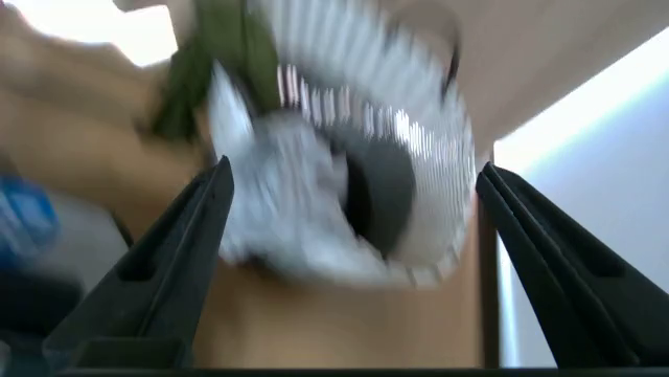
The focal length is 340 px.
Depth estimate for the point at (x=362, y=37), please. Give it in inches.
23.7 in
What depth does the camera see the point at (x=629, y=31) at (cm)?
73.0 cm
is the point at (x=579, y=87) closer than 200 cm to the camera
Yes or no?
Yes
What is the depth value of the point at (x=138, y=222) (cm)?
76.6 cm
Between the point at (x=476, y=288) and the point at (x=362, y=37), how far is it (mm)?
740 mm
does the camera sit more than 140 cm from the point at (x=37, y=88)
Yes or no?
No
